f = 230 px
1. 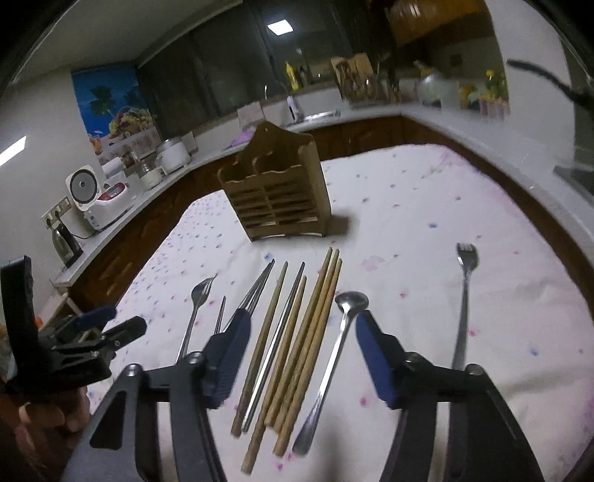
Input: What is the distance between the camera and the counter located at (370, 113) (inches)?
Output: roughly 41.9 in
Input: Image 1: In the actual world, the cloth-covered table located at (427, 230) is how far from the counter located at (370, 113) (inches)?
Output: roughly 43.5 in
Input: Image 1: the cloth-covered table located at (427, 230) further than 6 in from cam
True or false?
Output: true
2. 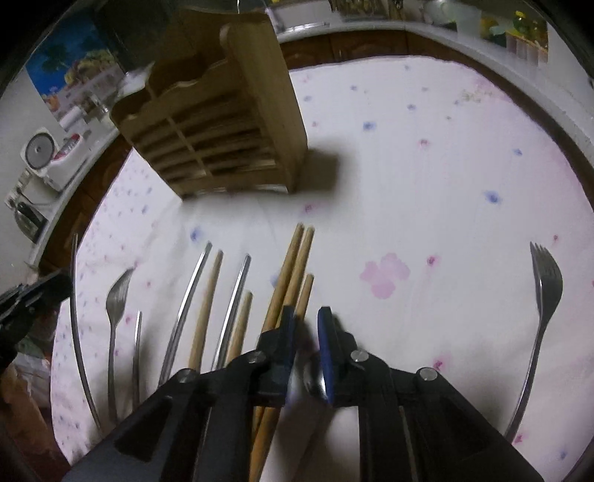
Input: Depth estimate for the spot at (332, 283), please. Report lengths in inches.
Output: roughly 5.3 in
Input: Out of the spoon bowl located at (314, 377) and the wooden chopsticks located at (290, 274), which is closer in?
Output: the spoon bowl
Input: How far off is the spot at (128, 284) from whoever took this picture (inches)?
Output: roughly 7.4 in
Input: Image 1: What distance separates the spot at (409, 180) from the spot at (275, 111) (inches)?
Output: roughly 62.3 in
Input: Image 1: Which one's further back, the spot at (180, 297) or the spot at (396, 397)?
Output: the spot at (180, 297)
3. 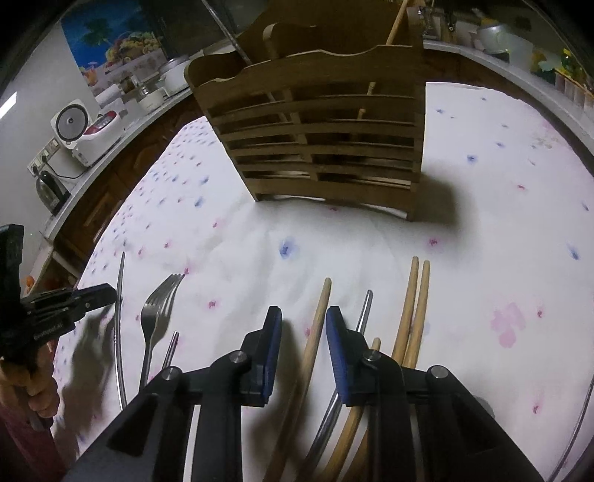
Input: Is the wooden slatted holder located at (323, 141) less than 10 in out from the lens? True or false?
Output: true
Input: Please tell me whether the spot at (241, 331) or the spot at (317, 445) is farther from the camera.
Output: the spot at (241, 331)
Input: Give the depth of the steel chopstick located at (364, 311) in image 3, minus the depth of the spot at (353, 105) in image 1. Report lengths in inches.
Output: -48.4 in
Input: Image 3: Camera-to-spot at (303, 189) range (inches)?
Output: roughly 6.7 in
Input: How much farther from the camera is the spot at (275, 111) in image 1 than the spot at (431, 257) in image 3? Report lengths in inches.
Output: 56.6 in
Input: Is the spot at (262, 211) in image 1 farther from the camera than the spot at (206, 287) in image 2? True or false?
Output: true
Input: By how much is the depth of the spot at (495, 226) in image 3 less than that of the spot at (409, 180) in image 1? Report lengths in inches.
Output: 11.3 in
